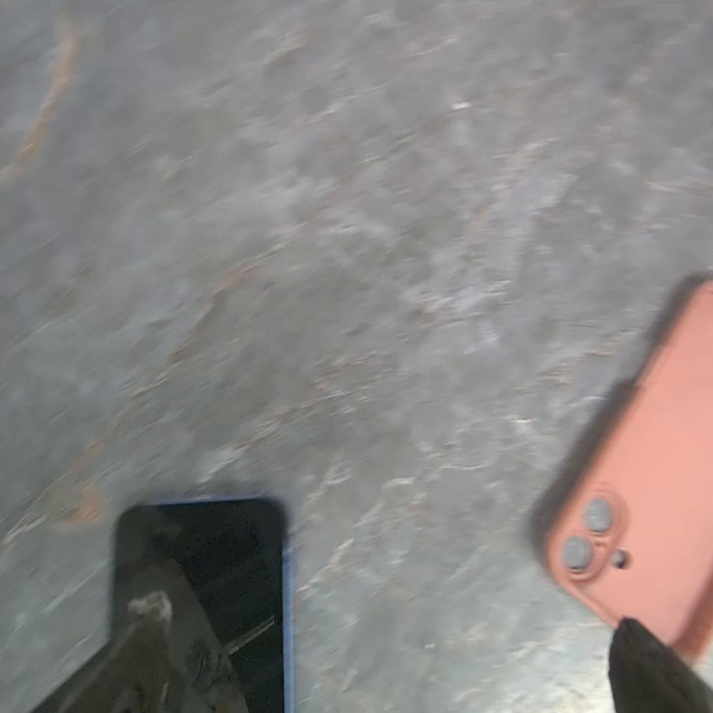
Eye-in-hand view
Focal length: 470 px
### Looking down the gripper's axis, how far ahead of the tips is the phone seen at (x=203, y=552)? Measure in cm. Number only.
8.0

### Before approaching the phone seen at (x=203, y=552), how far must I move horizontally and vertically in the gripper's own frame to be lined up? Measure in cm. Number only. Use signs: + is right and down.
-7.5, 6.2

